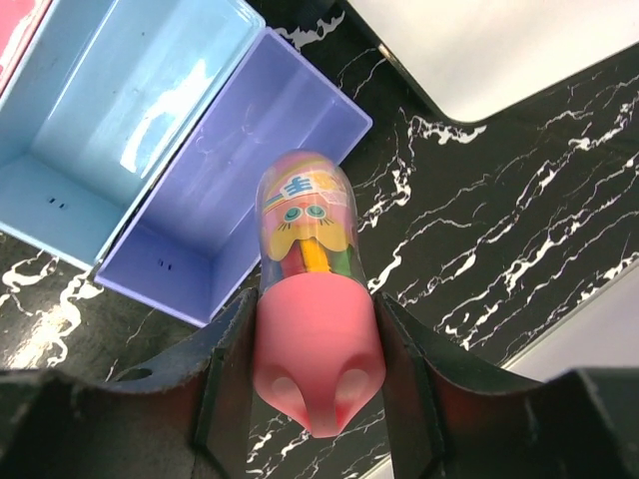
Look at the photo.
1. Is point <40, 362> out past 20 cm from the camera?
yes
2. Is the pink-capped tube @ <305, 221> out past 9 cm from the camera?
yes
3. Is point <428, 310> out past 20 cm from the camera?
yes
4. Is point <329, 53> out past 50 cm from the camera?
no
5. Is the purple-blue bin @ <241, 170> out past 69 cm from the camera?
no
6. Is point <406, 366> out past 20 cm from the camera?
no
